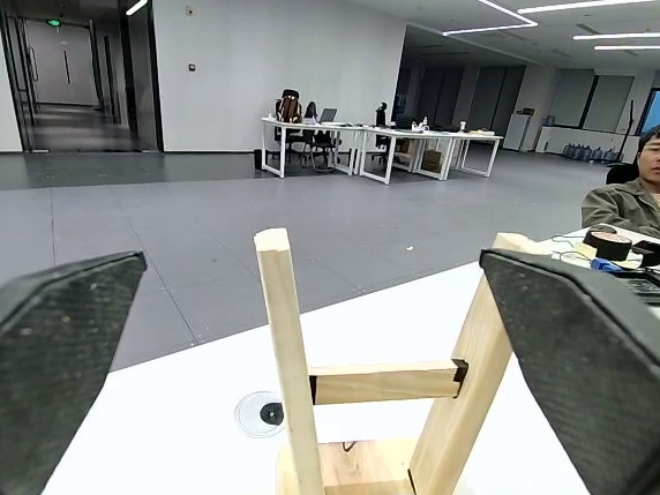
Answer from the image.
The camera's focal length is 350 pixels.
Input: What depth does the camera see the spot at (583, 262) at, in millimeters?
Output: 841
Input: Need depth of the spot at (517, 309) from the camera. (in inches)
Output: 3.2
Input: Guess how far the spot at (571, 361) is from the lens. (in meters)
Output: 0.063
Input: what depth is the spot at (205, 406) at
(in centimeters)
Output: 36.8
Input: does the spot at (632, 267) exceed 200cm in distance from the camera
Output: no
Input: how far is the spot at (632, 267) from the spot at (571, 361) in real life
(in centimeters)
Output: 100.0
